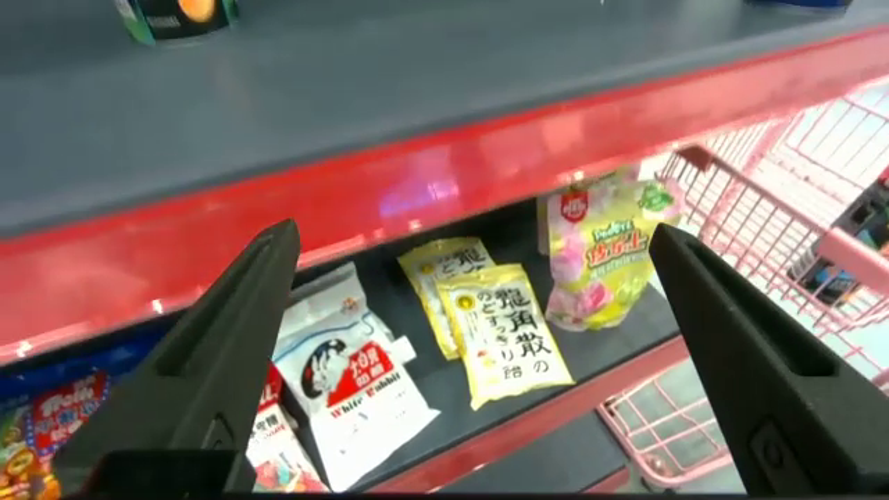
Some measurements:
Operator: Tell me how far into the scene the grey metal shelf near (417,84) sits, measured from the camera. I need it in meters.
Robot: 0.224 m.
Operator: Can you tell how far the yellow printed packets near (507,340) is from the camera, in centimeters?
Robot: 58.0 cm.
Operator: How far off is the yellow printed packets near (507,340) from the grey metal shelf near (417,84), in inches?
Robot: 16.3 in.
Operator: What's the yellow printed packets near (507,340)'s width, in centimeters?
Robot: 12.3 cm.
